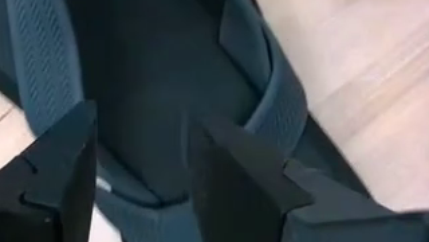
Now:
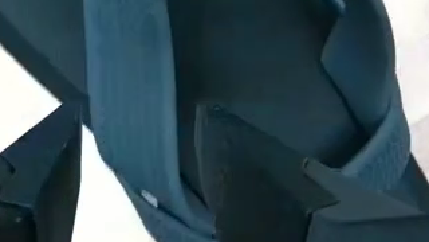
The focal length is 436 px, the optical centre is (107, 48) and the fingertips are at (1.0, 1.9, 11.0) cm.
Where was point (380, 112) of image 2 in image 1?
[266, 74]
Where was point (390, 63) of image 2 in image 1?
[258, 31]
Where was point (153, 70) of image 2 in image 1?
[60, 54]
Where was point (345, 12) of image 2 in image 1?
out of view
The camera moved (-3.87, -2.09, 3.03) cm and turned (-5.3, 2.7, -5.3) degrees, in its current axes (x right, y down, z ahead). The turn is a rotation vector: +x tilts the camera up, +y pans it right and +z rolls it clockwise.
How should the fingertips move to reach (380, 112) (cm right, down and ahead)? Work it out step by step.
Same point in image 1: (266, 74)
Lens distortion: small
Without the rotation = (266, 74) rotated by (5.3, -2.7, 5.3) degrees = (242, 47)
Shift in x = 242 − 380 = -138 px
Pixels from centre = 242 − 107 = 135 px
Depth = (focal length × move right − pixels from centre × move ahead) / shift = (436 × (-3.87) − 135 × 3.03) / (-138) = (-1687.32 − 409.05) / (-138) = -2096.37 / (-138) = 15.2 cm
Right of the camera = (x − centre x) × depth / focal length = (380 − 107) × 15.2 / 436 = 9.5 cm
Down from the camera = (y − centre y) × depth / focal length = (112 − 48) × 15.2 / 436 = 2.2 cm
From the fingertips = (right, down, depth) − fingertips = (9.5, 2.2, 15.2) − (1.0, 1.9, 11.0) = (8.5, 0.3, 4.2) cm
Would the fingertips close on that exact spot? no
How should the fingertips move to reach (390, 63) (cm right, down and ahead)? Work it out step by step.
Same point in image 1: (258, 31)
Lens distortion: small
Without the rotation = (258, 31) rotated by (5.3, -2.7, 5.3) degrees = (239, 4)
Shift in x = 239 − 390 = -151 px
Pixels from centre = 239 − 107 = 132 px
Depth = (focal length × move right − pixels from centre × move ahead) / shift = (436 × (-3.87) − 132 × 3.03) / (-151) = (-1687.32 − 399.96) / (-151) = -2087.28 / (-151) = 13.8 cm
Right of the camera = (x − centre x) × depth / focal length = (390 − 107) × 13.8 / 436 = 9.0 cm
Down from the camera = (y − centre y) × depth / focal length = (63 − 48) × 13.8 / 436 = 0.5 cm
From the fingertips = (right, down, depth) − fingertips = (9.0, 0.5, 13.8) − (1.0, 1.9, 11.0) = (8.0, -1.4, 2.8) cm
Would the fingertips close on that exact spot? no
